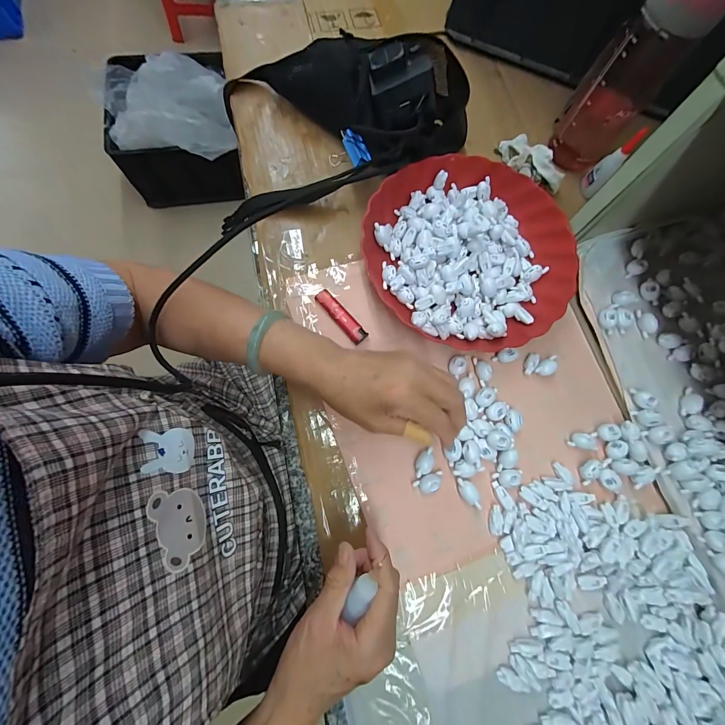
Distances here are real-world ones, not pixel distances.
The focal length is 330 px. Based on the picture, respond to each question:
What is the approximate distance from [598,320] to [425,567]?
339 millimetres

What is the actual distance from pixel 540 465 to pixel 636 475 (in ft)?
0.331

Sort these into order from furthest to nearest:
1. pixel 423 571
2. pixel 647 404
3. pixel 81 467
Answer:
pixel 647 404 > pixel 423 571 > pixel 81 467

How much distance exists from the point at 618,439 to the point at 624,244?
0.828 ft

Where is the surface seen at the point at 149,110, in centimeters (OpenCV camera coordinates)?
(-57.0, -67.4, 87.9)

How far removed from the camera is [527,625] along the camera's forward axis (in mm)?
315

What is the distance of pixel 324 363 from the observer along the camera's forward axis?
0.284 meters

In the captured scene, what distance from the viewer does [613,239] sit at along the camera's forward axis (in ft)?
1.352

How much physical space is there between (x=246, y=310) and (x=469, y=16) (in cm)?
59.4

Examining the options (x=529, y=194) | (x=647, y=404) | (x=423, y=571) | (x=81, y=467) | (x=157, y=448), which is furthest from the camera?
(x=529, y=194)

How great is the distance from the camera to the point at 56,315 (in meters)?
0.220

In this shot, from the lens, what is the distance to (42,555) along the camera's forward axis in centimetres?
14.3

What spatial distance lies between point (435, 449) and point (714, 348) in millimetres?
355

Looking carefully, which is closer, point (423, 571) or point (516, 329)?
point (423, 571)

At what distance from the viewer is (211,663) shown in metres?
0.215

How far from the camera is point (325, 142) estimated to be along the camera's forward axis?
1.486 ft

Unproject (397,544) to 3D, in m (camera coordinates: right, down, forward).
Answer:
(0.035, 0.181, 0.326)

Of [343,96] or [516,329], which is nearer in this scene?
[516,329]

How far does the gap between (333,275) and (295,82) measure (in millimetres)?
287

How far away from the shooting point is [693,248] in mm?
424

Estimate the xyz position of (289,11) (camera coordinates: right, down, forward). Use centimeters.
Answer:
(-11.6, -55.7, 52.1)

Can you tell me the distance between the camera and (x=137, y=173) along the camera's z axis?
1.165m

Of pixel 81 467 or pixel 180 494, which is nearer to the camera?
pixel 81 467
